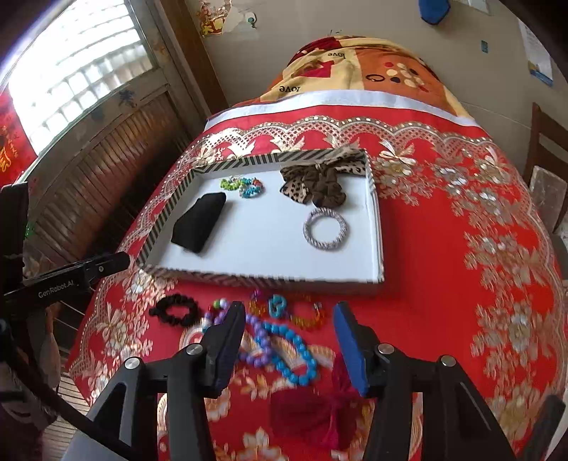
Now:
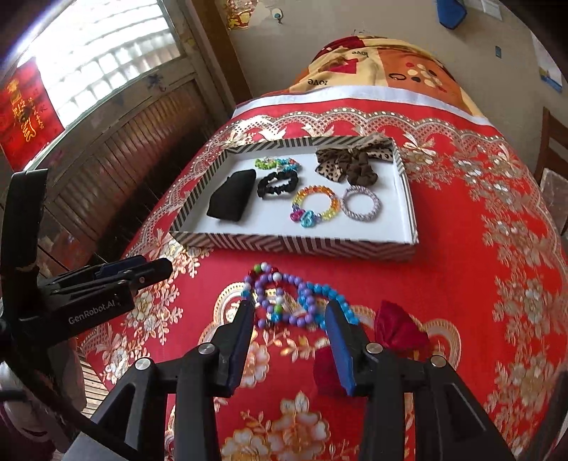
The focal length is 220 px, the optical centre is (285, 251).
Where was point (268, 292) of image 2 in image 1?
hidden
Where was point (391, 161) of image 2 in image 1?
[363, 176]
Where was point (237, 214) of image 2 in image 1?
[198, 244]
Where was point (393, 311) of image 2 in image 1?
hidden
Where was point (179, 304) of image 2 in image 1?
[149, 336]
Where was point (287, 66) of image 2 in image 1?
[262, 72]
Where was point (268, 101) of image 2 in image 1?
[239, 112]
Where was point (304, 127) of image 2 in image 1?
[273, 139]
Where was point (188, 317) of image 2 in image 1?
[157, 350]
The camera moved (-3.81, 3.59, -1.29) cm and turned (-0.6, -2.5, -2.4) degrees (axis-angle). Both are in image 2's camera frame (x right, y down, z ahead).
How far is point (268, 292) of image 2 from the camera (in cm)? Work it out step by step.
Match in image 1: hidden, so can't triangulate
Depth by eye ≈ 24.1 cm
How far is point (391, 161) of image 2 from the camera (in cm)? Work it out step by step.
Match in image 1: (363, 176)
Lens distortion: too large to triangulate
Depth by eye ≈ 31.5 cm
